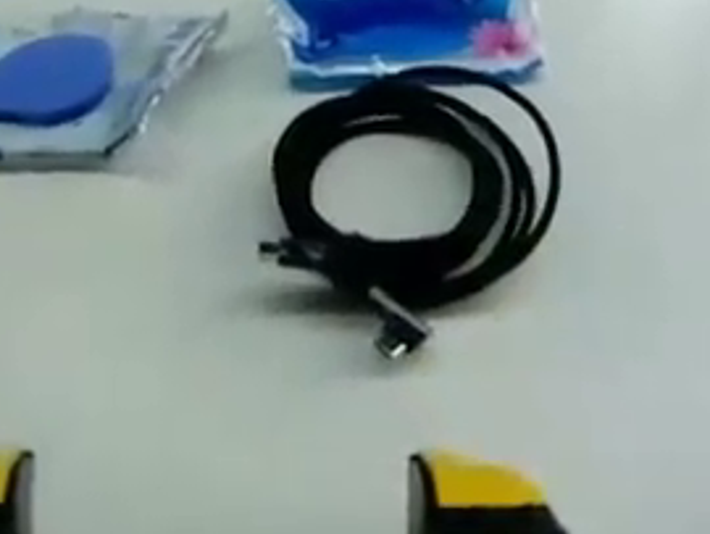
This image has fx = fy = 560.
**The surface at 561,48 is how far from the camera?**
In camera coordinates, the surface at 561,48 has a depth of 27.3cm.

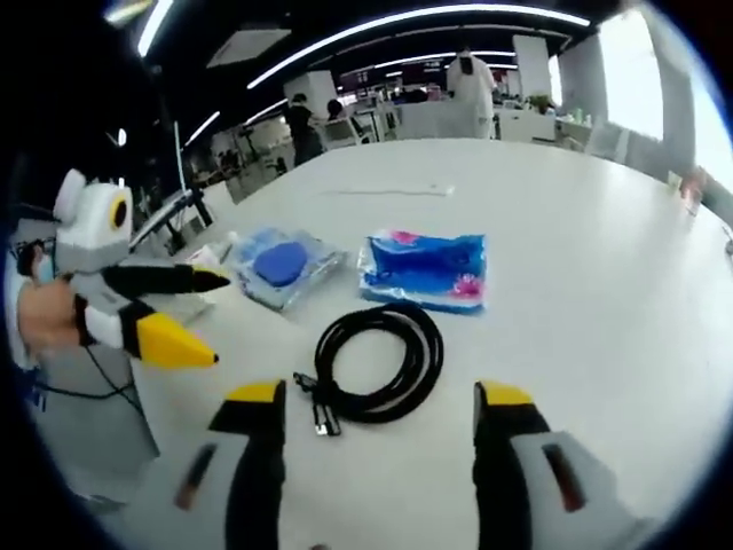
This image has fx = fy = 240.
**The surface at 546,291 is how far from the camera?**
In camera coordinates, the surface at 546,291 has a depth of 20.3cm.

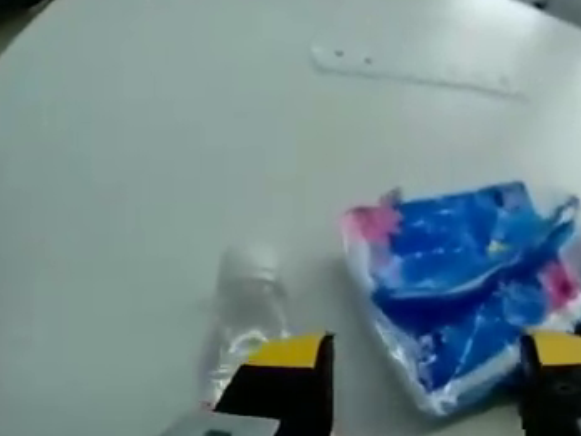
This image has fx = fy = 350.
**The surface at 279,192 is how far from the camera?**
In camera coordinates, the surface at 279,192 has a depth of 23.8cm.

